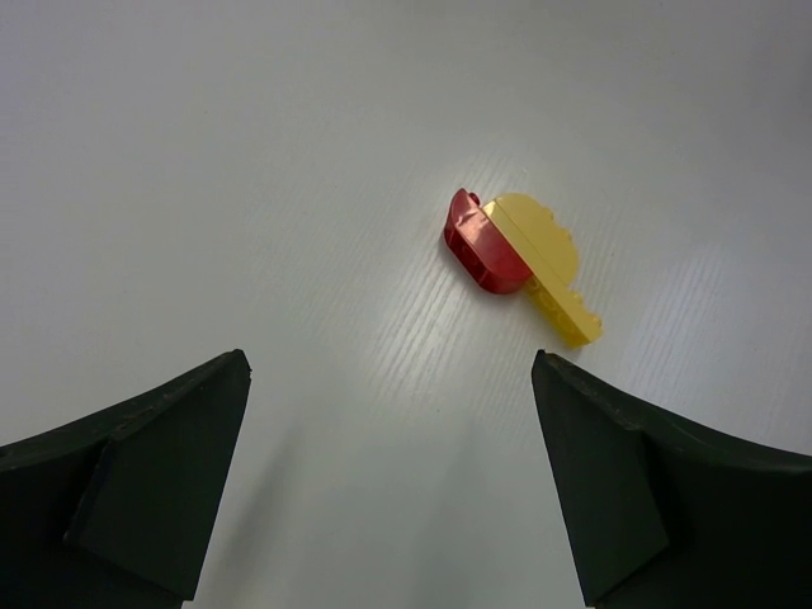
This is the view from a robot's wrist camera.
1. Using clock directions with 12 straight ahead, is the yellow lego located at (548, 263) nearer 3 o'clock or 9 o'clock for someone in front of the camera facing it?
9 o'clock
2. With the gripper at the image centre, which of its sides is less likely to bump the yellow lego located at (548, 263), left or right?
left
